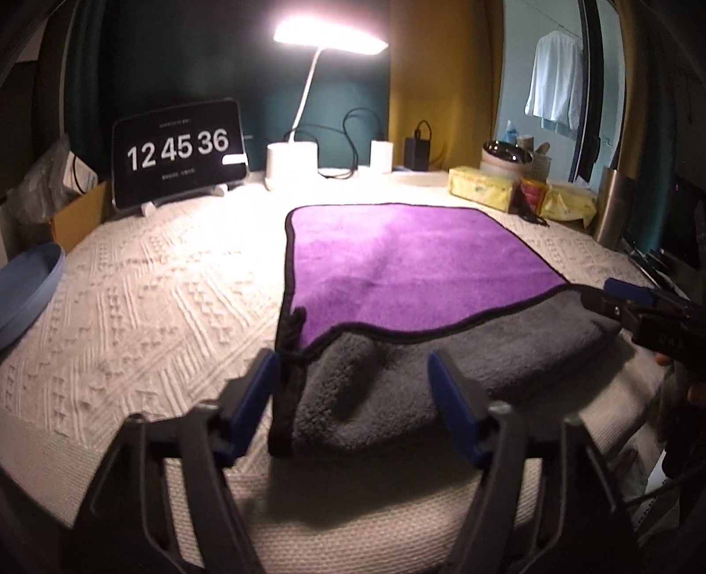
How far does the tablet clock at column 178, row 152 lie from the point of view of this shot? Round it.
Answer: I'd estimate 14 inches.
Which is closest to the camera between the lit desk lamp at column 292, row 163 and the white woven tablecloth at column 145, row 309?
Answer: The white woven tablecloth is closer to the camera.
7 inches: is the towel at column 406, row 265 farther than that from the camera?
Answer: Yes.
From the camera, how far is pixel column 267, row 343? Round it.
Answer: The depth is 6 inches.
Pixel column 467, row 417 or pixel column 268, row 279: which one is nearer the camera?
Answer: Pixel column 467, row 417 is closer to the camera.
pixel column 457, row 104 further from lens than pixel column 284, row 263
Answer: Yes.
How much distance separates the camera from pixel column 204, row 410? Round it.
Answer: Looks like 3 inches.
